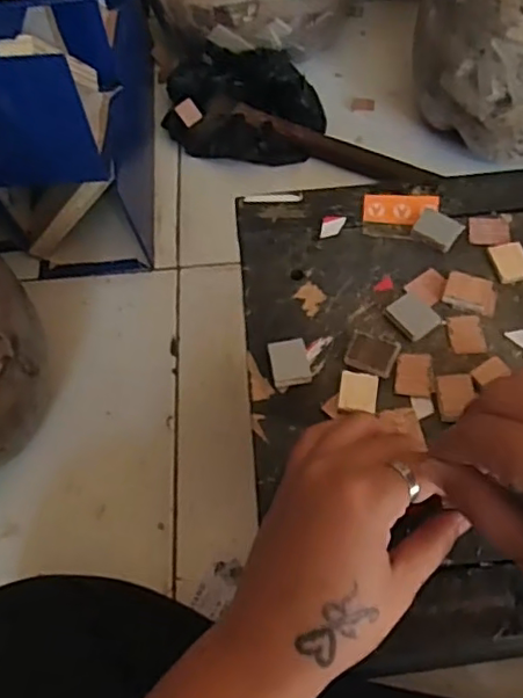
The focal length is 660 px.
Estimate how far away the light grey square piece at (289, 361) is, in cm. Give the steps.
Opposite edges: (285, 340), (295, 385)
Real size ≈ 2.5 cm
Apparent size = √((295 − 285)² + (385 − 340)²) = 46 px
Distance from the camera = focal length × real size ÷ apparent size = 660 × 2.5 ÷ 46 = 35.9 cm
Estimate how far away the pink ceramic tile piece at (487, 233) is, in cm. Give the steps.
Opposite edges: (468, 231), (510, 231)
Real size ≈ 2.5 cm
Apparent size = 510 − 468 = 42 px
Distance from the camera = focal length × real size ÷ apparent size = 660 × 2.5 ÷ 42 = 39.3 cm
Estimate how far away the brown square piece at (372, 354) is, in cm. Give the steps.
Opposite edges: (346, 346), (395, 361)
Real size ≈ 2.8 cm
Apparent size = √((395 − 346)² + (361 − 346)²) = 51 px
Distance from the camera = focal length × real size ÷ apparent size = 660 × 2.8 ÷ 51 = 36.2 cm
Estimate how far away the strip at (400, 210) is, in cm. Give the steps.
Opposite edges: (362, 209), (439, 210)
Real size ≈ 4.7 cm
Apparent size = √((439 − 362)² + (210 − 209)²) = 77 px
Distance from the camera = focal length × real size ÷ apparent size = 660 × 4.7 ÷ 77 = 40.3 cm
